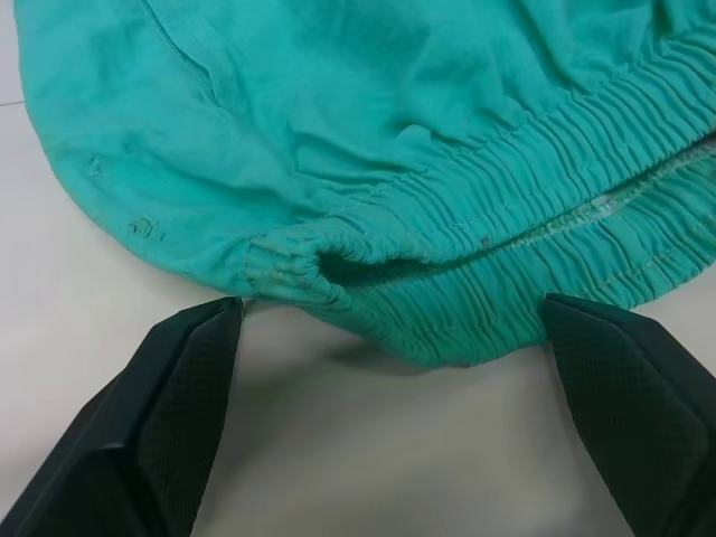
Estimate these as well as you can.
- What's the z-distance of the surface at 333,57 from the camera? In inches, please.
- about 4.3 in
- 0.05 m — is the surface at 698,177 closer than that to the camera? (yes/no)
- no
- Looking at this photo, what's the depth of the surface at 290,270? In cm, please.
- about 7.9 cm
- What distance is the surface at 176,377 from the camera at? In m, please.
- about 0.066 m
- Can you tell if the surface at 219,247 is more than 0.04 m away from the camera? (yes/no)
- yes
